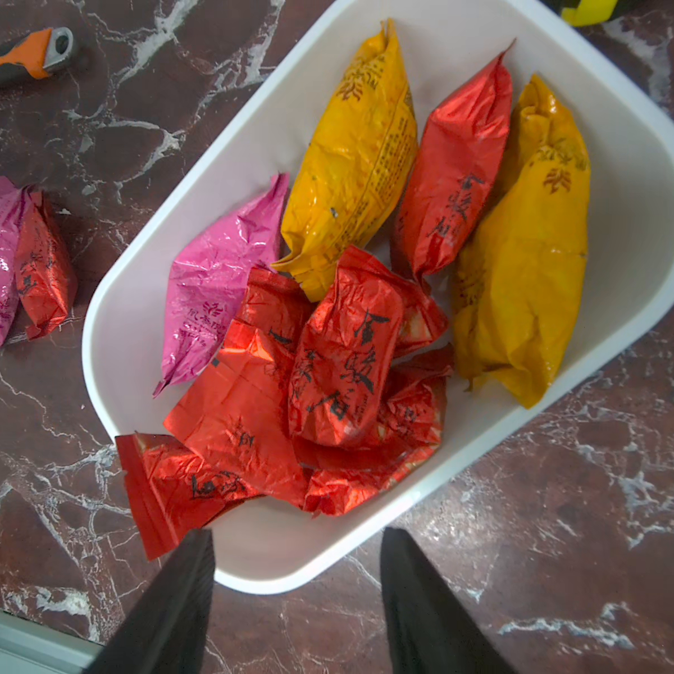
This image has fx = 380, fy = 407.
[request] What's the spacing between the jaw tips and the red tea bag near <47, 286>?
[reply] About 24.6 cm.
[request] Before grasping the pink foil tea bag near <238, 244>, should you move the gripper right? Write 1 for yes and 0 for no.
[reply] 0
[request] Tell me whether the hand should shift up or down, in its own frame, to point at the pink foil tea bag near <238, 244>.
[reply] Up.
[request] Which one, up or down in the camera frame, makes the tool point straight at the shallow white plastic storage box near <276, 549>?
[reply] Down.
